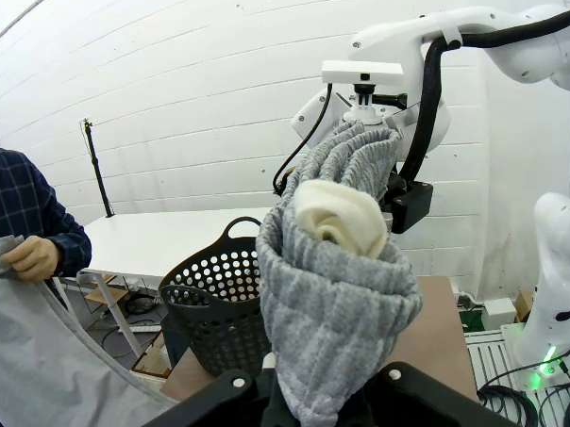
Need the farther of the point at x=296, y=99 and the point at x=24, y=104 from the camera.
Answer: point at x=24, y=104
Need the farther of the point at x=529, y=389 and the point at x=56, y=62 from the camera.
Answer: point at x=56, y=62
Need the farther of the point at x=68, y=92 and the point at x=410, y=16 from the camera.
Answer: point at x=68, y=92
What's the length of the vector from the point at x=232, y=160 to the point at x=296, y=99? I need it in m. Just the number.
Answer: 0.49
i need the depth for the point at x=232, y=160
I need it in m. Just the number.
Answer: 1.86
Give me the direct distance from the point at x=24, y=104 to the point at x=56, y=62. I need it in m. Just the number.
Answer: 0.54
